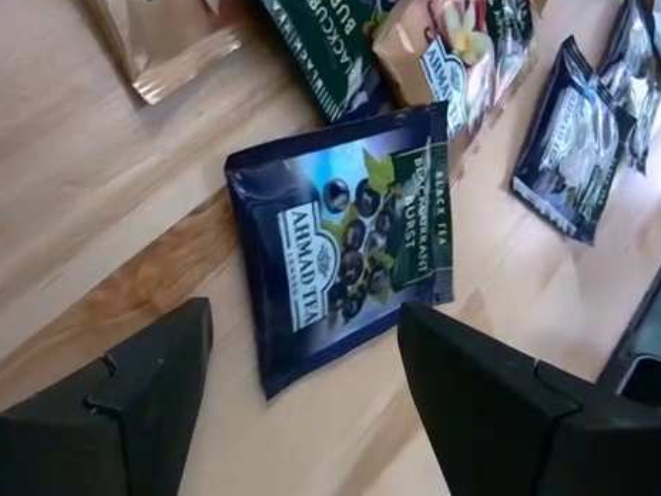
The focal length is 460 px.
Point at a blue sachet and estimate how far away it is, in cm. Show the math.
Pixel: (341, 245)
Edges: (332, 127), (368, 340)
Span in the image = sqrt((368 - 332)^2 + (340 - 127)^2) = 216 px
Real span: about 6.0 cm
Distance = focal length * real span / span in the image = 460 * 6.0 / 216 = 12.8 cm
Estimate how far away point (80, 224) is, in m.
0.087
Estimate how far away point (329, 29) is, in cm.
10.7
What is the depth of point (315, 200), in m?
0.112
